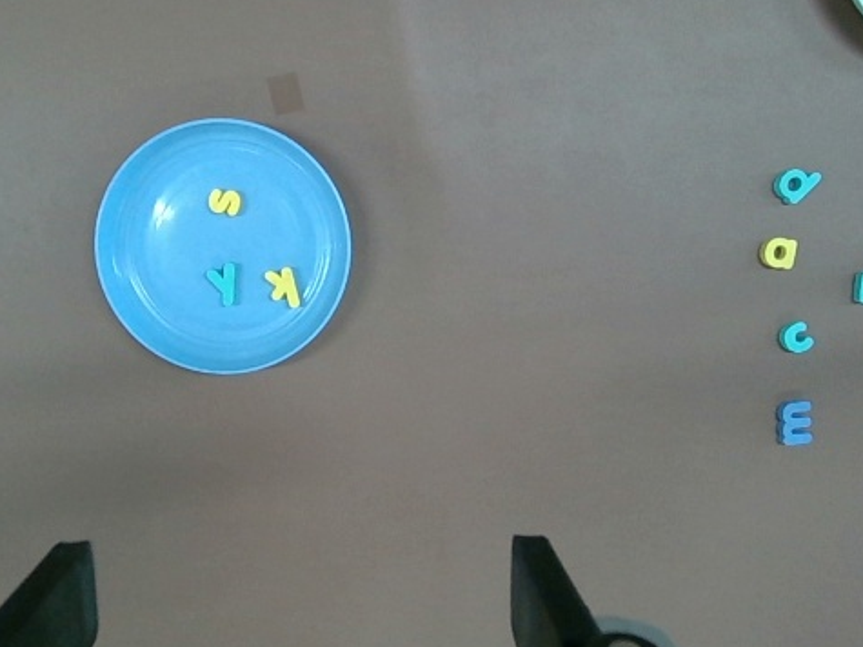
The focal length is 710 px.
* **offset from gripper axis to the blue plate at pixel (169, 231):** 13.5 cm left, then 7.0 cm up
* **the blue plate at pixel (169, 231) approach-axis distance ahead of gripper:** 40.4 cm
